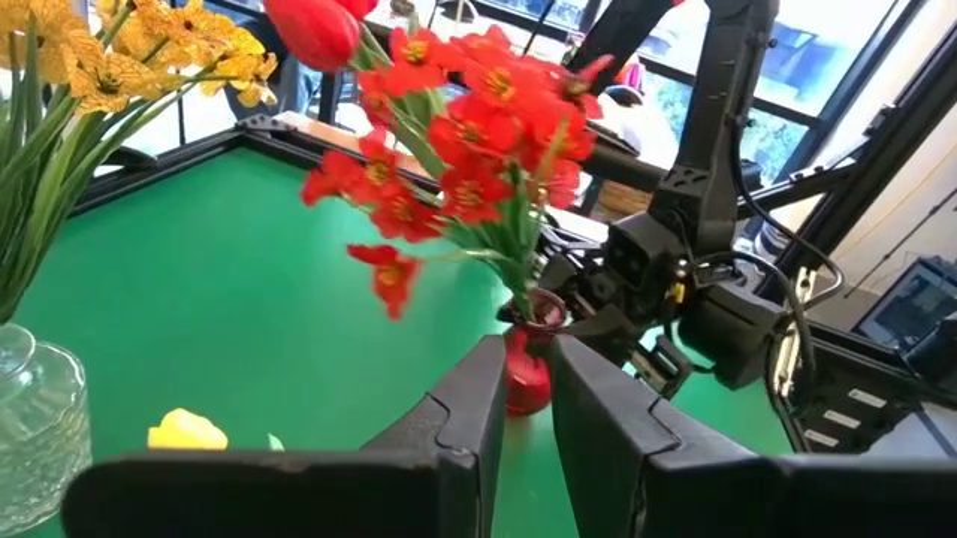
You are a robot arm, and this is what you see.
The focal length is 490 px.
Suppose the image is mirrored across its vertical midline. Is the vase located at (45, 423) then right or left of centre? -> right
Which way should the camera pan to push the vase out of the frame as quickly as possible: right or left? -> right
